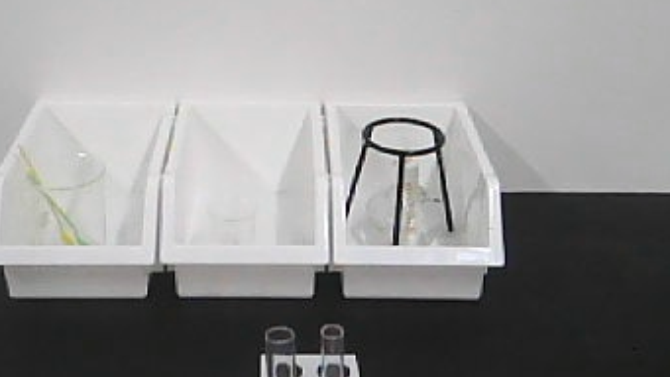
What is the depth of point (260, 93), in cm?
108.0
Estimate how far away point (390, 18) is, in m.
1.04
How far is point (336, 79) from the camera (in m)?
1.07
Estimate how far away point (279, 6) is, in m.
1.04
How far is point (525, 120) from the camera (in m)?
1.09
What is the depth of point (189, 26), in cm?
105.0
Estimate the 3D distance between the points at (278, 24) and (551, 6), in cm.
29.4
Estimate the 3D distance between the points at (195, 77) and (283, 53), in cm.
10.2
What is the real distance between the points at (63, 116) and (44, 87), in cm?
3.9
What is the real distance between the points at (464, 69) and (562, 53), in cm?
10.8
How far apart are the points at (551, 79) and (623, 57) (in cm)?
8.3
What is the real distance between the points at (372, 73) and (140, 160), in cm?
27.9
